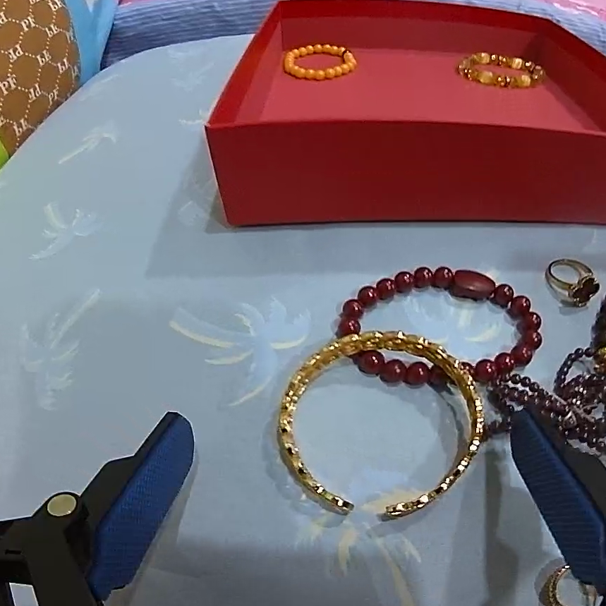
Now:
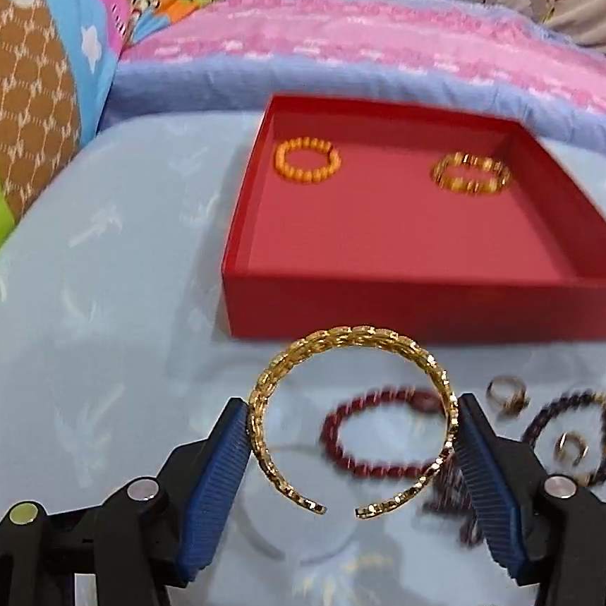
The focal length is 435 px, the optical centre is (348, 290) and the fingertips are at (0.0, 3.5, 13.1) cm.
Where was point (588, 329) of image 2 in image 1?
out of view
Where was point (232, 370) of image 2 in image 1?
[225, 261]
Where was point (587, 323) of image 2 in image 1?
out of view
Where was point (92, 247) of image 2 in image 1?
[83, 162]
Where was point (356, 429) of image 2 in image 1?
[384, 319]
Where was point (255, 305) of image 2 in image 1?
[253, 174]
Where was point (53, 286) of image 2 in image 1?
[38, 204]
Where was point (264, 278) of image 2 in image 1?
[255, 129]
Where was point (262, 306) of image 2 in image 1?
[262, 177]
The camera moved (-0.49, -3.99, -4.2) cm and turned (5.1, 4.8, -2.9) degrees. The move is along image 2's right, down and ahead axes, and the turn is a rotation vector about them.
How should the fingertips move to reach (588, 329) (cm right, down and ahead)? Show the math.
Same point in image 1: out of view, so can't triangulate
Depth ~ 23.2 cm
Right of the camera ~ 14.5 cm
Down from the camera ~ 2.4 cm
From the fingertips = (right, down, depth) - fingertips = (14.5, 2.4, 23.2) - (0.0, 3.5, 13.1) = (14.5, -1.1, 10.1) cm
Between the fingers? no
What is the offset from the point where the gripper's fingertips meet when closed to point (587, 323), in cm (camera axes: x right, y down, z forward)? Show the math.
Same point in image 1: out of view, so can't triangulate
Depth ~ 22.8 cm
Right of the camera ~ 14.1 cm
Down from the camera ~ 1.9 cm
From the fingertips = (right, down, depth) - fingertips = (14.1, 1.9, 22.8) - (0.0, 3.5, 13.1) = (14.1, -1.6, 9.7) cm
Between the fingers? no
